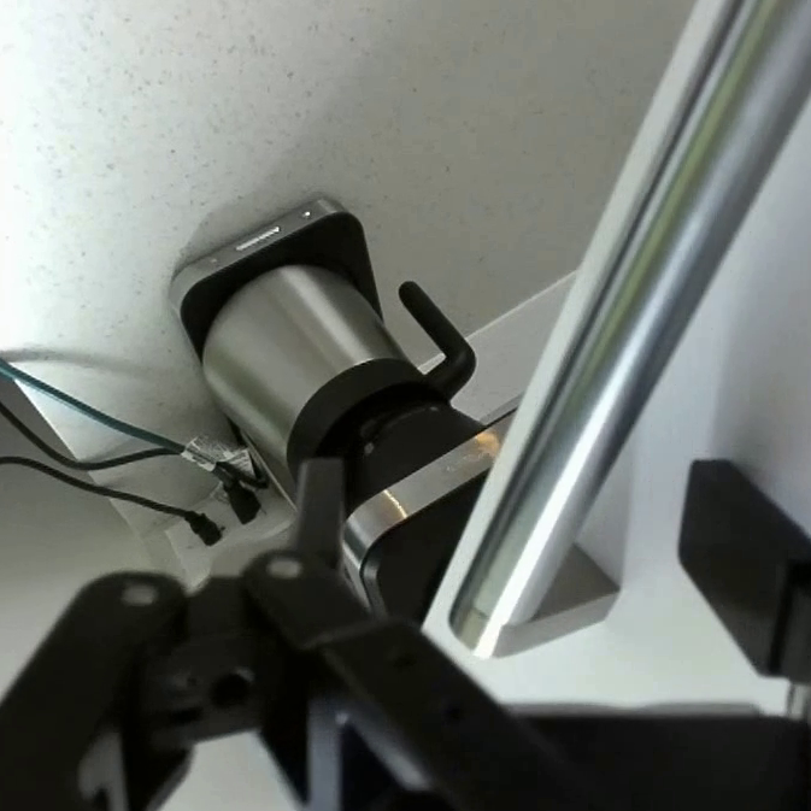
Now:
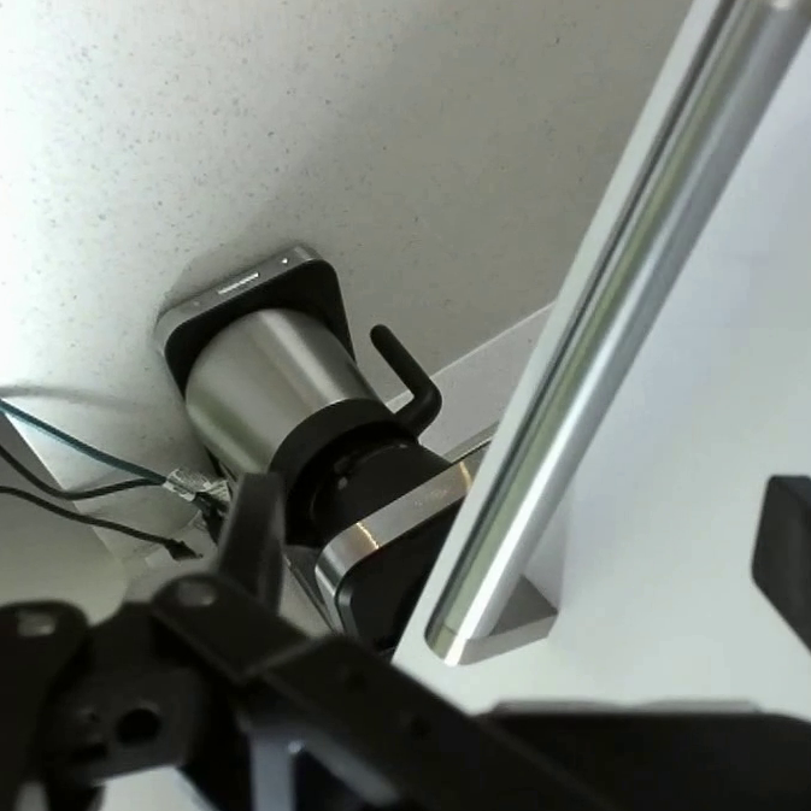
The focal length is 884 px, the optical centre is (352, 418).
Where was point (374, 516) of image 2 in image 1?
[402, 483]
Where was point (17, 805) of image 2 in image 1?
on the gripper
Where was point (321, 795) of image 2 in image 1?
on the gripper
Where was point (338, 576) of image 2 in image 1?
[363, 548]
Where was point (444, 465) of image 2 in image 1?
[478, 429]
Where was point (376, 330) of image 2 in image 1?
[405, 287]
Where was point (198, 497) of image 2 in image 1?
[218, 467]
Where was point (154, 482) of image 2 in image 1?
[173, 451]
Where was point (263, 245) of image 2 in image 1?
[284, 197]
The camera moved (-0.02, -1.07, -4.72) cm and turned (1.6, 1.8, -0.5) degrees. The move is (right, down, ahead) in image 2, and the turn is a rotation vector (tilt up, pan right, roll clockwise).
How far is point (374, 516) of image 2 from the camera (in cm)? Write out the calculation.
In image 1: (402, 483)
Lens distortion: small
With the camera's turn undone = (402, 483) rotated by (-1.6, -1.8, 0.5) degrees = (374, 508)
Parallax in y = 508 - 516 = -8 px, too small to triangulate
Depth by eye ~ 62.1 cm
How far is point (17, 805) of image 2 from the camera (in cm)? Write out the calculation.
In image 1: it moves with the camera, so can't triangulate
Depth by eye ~ 8.1 cm
